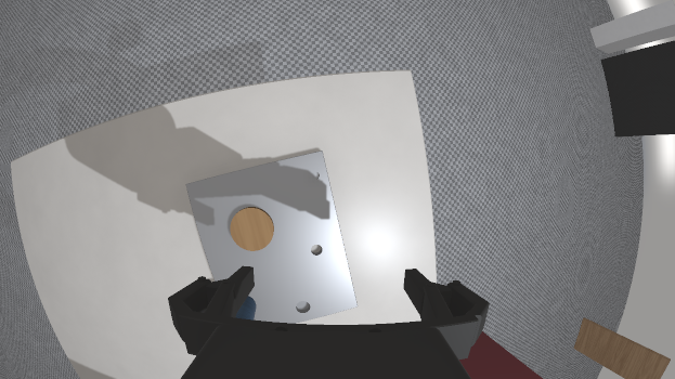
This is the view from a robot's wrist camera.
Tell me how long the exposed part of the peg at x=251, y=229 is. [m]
0.007 meters
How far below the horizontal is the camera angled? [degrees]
78 degrees
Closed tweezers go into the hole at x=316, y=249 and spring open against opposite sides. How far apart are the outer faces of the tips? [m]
0.011 meters
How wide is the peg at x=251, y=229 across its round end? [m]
0.039 meters
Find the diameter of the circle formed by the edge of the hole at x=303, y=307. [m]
0.014 meters
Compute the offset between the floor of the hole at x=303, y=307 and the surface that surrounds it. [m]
0.007 meters
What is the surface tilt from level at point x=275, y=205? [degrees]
0 degrees
